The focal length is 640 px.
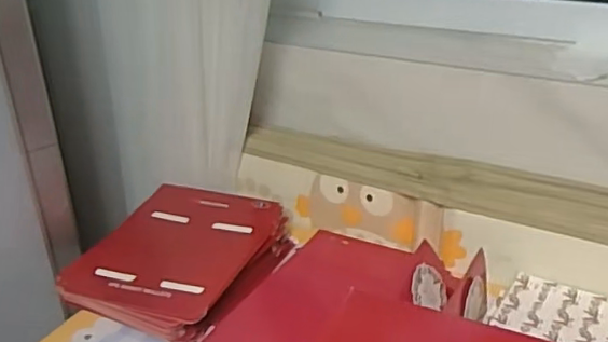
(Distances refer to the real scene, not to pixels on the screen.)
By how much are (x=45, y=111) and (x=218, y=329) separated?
332 mm

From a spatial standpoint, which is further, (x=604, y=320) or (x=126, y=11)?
(x=126, y=11)

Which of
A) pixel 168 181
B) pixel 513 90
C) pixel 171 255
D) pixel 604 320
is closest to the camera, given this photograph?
pixel 604 320

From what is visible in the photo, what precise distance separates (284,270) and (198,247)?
11.1 centimetres

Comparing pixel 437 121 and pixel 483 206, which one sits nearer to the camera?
pixel 483 206

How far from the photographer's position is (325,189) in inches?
34.74

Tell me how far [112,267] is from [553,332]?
1.676 feet

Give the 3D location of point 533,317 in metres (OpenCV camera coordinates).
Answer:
(0.244, 0.161, 0.703)

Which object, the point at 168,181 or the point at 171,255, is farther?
the point at 168,181

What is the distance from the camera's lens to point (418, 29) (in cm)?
100.4

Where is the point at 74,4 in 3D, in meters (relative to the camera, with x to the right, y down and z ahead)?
(-0.335, -0.237, 0.934)

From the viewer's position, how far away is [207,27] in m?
0.835

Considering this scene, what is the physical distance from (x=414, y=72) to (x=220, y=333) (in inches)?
18.02

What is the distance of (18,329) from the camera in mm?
1326

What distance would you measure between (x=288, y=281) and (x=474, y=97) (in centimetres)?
36.2

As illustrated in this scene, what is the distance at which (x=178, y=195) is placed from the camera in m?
0.899

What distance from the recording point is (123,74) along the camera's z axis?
941 mm

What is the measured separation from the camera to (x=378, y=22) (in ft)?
3.376

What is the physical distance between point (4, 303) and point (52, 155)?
65.2 cm

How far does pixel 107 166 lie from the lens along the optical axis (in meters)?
1.041

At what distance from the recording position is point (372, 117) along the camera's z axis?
0.980 metres

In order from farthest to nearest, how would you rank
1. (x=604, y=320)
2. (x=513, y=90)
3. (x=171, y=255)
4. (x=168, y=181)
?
(x=168, y=181) > (x=513, y=90) > (x=171, y=255) > (x=604, y=320)

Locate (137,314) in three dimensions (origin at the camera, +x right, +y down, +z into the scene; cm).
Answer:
(-19.6, 16.8, 71.9)
